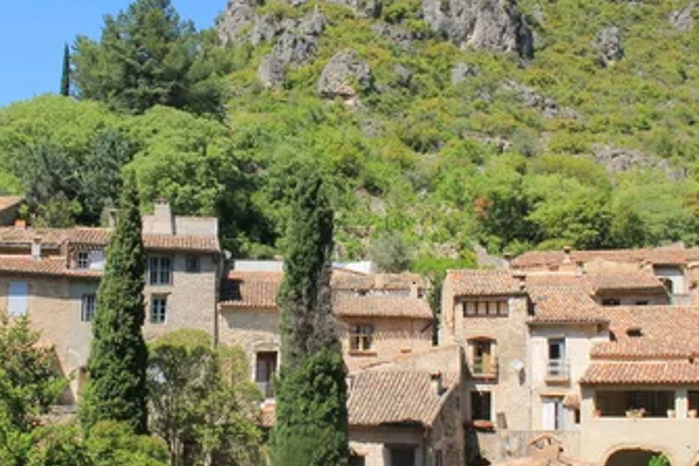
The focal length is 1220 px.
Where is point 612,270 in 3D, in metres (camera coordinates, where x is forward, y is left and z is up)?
(61.35, -13.09, -1.88)

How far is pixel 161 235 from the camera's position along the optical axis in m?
47.0

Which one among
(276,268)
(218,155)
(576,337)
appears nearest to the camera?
(576,337)

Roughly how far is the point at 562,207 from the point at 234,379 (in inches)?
1647

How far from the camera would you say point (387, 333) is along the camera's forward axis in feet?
152

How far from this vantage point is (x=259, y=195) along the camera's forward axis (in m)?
68.6

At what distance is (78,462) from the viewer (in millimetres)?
29288

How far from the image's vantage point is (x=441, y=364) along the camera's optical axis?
42272 mm

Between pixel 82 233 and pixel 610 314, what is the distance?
20.8 m

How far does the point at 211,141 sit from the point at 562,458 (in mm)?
33919

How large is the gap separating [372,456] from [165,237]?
42.8 ft

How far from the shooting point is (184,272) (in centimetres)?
4546

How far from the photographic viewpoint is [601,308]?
44.9 metres

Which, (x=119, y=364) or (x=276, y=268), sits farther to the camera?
(x=276, y=268)

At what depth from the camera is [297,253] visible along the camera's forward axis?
37464 mm

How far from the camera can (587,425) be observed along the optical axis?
1564 inches

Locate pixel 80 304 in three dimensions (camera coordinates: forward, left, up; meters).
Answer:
(44.91, 9.96, -2.62)

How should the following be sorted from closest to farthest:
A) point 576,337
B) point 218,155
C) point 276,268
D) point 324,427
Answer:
point 324,427 → point 576,337 → point 276,268 → point 218,155

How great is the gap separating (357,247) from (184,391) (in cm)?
3454

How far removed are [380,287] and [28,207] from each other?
20.6m

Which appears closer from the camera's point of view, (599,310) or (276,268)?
(599,310)

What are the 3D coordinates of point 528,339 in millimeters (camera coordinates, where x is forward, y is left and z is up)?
(43361, -6337, -3766)

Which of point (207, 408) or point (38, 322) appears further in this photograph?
point (38, 322)
